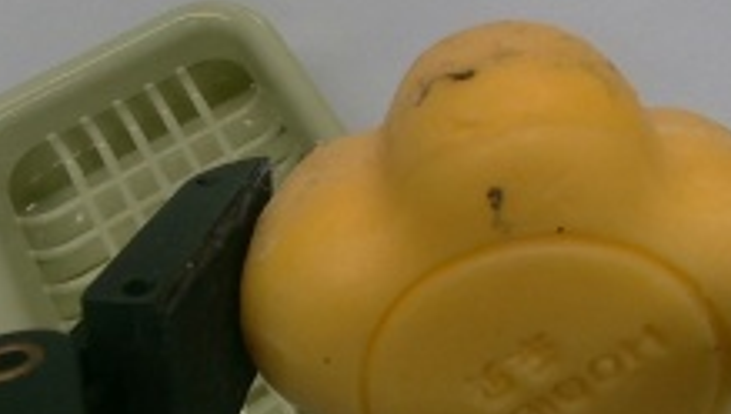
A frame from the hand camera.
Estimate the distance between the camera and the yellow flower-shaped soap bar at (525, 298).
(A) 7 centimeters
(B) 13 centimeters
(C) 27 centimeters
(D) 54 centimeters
(A)
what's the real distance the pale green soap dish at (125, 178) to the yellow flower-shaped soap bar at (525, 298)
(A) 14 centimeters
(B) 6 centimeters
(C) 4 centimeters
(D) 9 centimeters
(A)
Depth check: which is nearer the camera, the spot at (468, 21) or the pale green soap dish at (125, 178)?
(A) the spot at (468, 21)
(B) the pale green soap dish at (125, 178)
(B)
